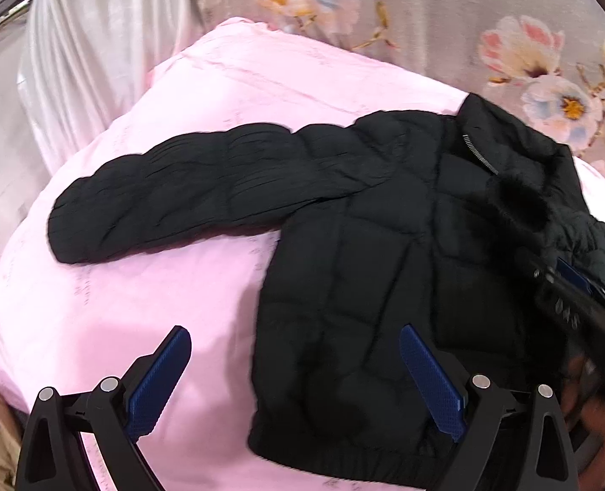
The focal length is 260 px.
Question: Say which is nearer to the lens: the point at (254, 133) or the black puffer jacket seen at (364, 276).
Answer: black puffer jacket seen at (364, 276)

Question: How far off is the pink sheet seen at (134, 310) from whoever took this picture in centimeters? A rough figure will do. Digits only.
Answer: 21

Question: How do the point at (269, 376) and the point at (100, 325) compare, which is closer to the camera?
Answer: point at (269, 376)

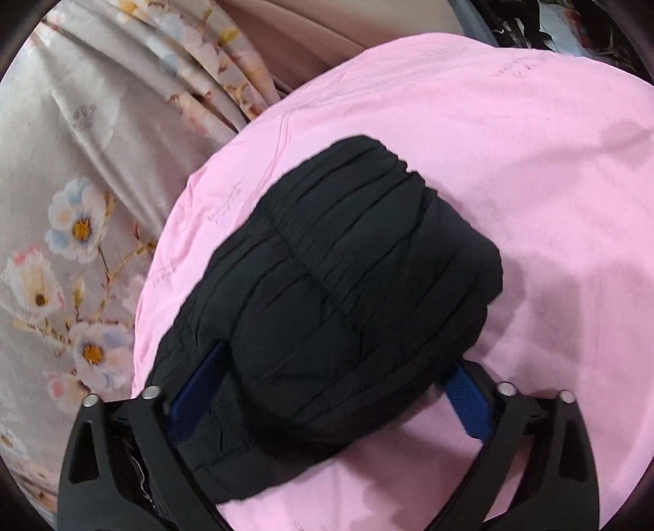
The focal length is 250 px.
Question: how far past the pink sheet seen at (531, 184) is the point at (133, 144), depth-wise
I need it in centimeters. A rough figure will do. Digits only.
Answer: 22

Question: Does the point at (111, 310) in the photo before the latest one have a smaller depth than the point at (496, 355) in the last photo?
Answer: No.

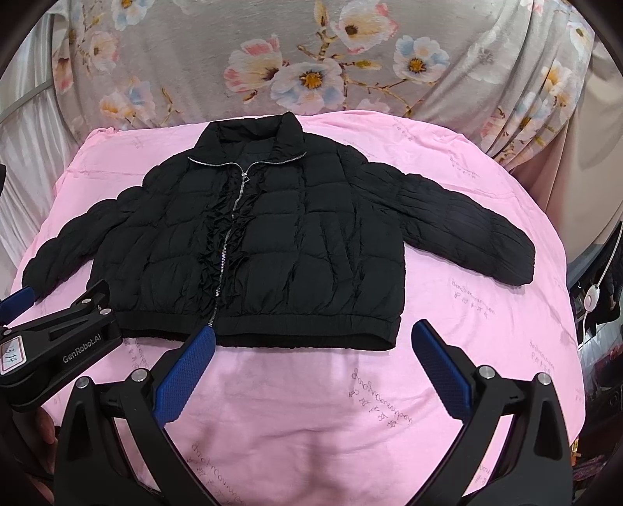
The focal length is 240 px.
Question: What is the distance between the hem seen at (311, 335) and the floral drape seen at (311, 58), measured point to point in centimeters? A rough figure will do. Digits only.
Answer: 65

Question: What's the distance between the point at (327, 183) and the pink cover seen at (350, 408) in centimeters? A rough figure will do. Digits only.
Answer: 38

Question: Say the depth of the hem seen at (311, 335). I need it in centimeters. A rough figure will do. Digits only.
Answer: 26

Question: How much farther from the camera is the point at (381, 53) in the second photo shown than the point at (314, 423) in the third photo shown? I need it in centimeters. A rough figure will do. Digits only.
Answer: 7

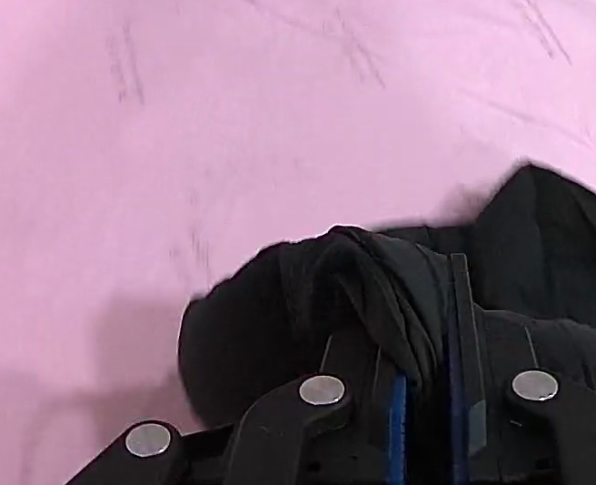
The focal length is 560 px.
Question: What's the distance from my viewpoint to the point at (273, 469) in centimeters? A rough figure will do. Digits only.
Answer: 7

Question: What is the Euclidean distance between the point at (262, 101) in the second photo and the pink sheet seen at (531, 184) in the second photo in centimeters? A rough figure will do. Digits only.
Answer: 47

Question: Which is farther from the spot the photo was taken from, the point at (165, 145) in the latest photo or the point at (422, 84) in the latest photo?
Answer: point at (422, 84) in the latest photo

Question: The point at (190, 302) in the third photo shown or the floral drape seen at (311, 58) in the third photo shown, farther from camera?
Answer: floral drape seen at (311, 58) in the third photo shown

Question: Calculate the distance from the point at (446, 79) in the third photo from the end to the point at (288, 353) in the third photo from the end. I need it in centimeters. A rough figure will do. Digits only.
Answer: 28

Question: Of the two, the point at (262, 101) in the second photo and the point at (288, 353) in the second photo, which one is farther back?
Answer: point at (262, 101) in the second photo

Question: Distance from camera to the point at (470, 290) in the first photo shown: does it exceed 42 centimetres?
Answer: No.

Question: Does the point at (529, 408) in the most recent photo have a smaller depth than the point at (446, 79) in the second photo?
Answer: Yes.

